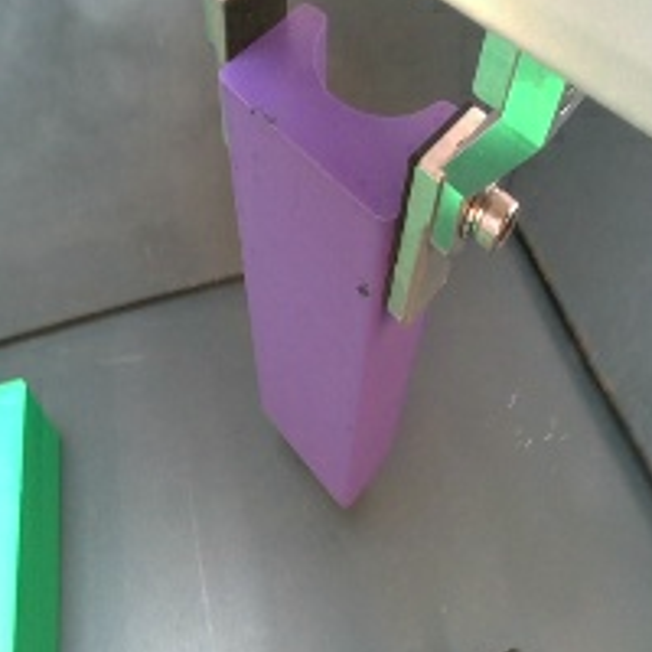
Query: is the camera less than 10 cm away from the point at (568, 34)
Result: Yes
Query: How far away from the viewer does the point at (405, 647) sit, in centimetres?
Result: About 25.5 cm
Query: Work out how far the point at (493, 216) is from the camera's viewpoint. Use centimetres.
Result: About 10.7 cm
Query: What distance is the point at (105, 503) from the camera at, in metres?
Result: About 0.274 m
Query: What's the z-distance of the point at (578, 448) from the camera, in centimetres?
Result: About 30.7 cm
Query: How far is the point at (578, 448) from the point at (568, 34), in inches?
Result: About 11.1 in
